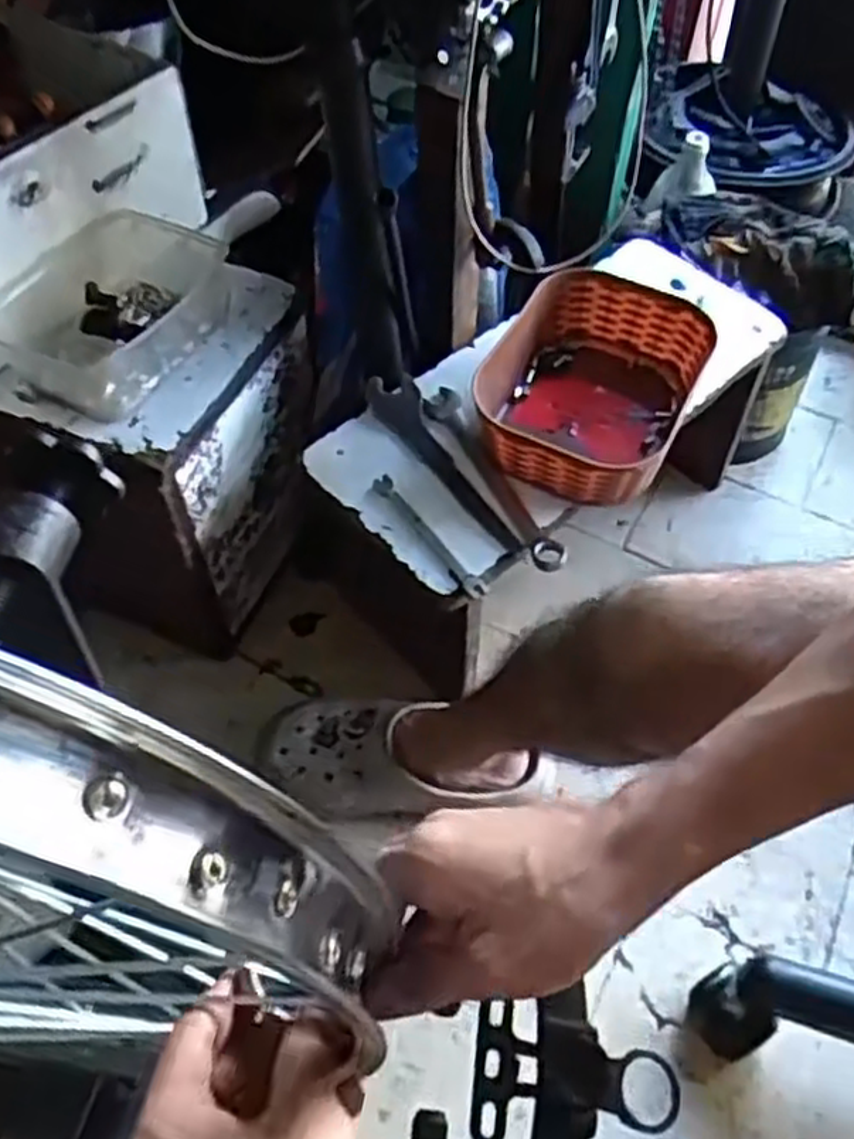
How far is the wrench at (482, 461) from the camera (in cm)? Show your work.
Opposite edges: (435, 392), (560, 568)
Actual span across the line of sight ≈ 17.7 cm
Apparent span = √((560 - 435)² + (568 - 392)²) = 216 px
Focal length ≈ 920 px
Depth = focal length · actual span / apparent span = 920 · 17.7 / 216 = 75.4 cm
